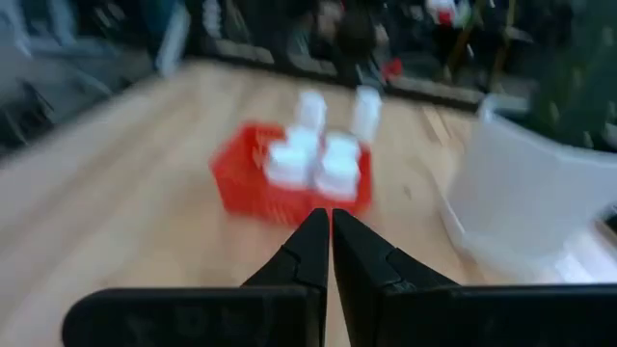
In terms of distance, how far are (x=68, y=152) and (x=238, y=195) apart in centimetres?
22.6

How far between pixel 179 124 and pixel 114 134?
0.282ft

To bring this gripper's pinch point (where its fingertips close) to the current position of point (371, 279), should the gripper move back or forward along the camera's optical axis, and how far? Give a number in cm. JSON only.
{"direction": "back", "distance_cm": 4.4}

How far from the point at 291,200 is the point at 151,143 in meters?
0.23

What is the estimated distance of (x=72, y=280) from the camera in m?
0.23

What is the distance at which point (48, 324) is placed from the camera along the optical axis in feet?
0.68

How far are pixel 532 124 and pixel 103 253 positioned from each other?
0.39 m

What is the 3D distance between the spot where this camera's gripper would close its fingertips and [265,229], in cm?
21.2

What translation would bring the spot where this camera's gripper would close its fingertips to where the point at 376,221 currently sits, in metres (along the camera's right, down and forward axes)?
(0.067, 0.035, 0.241)

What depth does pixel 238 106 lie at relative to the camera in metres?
0.54

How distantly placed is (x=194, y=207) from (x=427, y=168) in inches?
13.22

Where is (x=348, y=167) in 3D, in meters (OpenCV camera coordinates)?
(0.039, -0.005, 0.293)

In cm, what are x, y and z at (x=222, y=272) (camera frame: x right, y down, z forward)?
(-7.1, 8.3, 26.3)

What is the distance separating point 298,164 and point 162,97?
13.93 inches

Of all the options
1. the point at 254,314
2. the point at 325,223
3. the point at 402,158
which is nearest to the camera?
the point at 254,314

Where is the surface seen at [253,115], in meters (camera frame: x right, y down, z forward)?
(-0.089, -0.097, 0.525)

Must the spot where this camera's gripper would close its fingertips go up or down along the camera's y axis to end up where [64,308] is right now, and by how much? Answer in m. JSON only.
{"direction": "down", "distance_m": 0.076}

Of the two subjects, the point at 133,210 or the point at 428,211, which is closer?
the point at 133,210

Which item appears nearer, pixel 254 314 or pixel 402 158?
pixel 254 314

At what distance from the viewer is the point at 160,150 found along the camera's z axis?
0.39 metres

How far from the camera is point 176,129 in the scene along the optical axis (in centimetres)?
44.7

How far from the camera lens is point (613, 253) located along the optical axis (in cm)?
36.9

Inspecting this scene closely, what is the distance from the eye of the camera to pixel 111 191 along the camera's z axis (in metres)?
0.32

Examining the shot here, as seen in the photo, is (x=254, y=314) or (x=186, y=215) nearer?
(x=254, y=314)

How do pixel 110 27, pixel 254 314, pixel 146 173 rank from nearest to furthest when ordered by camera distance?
pixel 254 314, pixel 146 173, pixel 110 27

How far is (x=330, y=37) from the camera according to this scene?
26.32 inches

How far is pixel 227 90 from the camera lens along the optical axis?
59.6 cm
